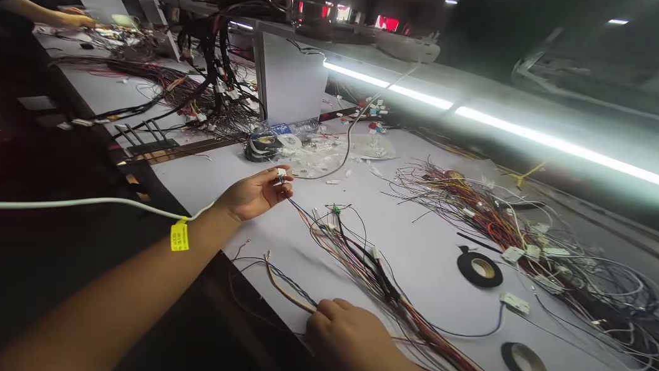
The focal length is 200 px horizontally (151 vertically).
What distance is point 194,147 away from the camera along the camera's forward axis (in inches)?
21.51

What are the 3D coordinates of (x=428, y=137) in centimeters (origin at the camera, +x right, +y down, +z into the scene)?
(42.0, -27.1, 80.3)

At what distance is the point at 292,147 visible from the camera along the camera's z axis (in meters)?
0.56

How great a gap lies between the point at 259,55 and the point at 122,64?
0.91m

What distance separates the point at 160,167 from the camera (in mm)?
468

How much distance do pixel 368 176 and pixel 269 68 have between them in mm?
450

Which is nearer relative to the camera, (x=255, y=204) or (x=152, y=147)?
(x=255, y=204)

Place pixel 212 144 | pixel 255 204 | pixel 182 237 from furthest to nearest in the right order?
pixel 212 144 → pixel 255 204 → pixel 182 237

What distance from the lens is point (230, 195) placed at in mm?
313

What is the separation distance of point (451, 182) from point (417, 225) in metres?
0.21

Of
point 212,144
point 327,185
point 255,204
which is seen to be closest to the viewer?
point 255,204

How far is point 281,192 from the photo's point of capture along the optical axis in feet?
1.22

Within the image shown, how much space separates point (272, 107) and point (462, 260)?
69.0cm

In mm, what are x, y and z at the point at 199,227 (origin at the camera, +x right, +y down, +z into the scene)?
(-180, 75, 285)

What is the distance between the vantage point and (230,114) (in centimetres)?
64.4

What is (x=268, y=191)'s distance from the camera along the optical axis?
36.2 cm

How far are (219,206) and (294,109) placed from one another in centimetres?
50.8

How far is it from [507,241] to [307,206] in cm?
45.9

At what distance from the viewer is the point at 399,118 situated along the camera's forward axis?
82.7 cm

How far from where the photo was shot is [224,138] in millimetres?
584

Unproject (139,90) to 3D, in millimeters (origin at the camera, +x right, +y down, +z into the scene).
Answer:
(-707, -472, 696)

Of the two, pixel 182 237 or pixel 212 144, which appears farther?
pixel 212 144
